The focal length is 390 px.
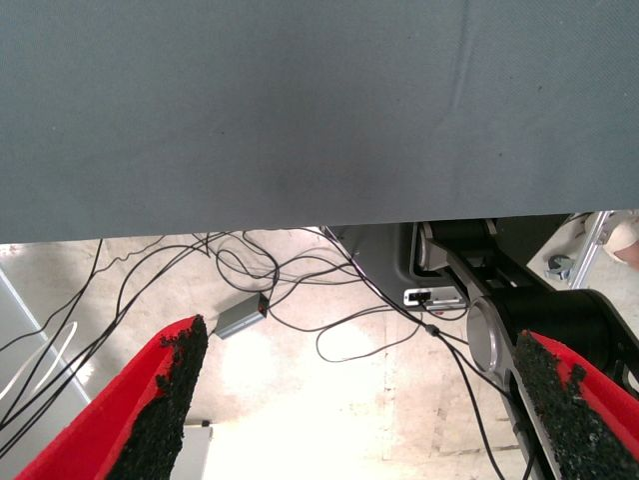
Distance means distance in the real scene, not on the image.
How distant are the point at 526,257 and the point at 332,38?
3.188ft

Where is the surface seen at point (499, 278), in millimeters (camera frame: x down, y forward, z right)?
(69, 776, 348)

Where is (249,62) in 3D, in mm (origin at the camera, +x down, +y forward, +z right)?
(-91, 193, -39)

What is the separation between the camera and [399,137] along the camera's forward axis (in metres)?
0.219

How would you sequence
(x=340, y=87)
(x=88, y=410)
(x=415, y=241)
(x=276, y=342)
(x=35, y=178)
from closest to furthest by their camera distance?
(x=88, y=410), (x=340, y=87), (x=35, y=178), (x=415, y=241), (x=276, y=342)

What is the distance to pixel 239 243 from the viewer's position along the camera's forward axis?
4.330 ft

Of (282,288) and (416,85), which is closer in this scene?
(416,85)

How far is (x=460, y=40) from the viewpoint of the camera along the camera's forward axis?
0.627ft

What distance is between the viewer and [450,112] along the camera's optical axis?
0.211 m

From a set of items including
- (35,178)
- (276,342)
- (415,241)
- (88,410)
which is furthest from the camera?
(276,342)

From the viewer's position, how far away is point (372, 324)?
5.113ft

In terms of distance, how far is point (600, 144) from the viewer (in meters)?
0.226

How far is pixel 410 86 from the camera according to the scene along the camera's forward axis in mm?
203

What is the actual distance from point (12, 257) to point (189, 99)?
149.0 centimetres

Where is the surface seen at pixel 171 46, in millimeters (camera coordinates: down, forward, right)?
(-96, 187, -75)

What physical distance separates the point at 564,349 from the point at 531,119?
0.174 metres

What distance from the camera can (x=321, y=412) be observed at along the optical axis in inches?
74.86

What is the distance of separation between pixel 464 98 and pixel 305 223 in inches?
4.59

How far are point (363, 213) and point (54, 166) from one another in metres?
0.183

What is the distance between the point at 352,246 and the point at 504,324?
47.5cm

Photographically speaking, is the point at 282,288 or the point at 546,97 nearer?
the point at 546,97

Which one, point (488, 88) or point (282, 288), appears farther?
point (282, 288)

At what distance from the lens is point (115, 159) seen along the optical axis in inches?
8.61
